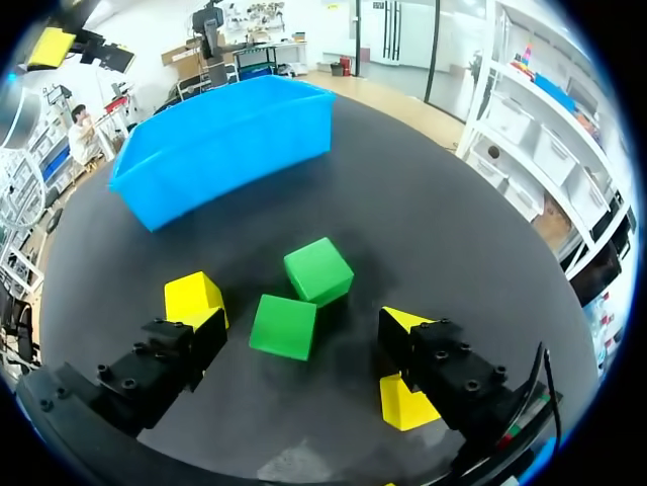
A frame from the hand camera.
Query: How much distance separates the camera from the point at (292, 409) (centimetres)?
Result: 9.0cm.
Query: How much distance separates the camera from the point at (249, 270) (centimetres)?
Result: 14.5cm.
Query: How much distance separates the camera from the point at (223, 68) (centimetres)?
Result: 152.2cm.
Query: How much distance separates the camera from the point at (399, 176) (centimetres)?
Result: 19.5cm.
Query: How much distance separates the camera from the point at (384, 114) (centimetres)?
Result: 29.1cm.
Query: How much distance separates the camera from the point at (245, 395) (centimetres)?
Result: 9.5cm.
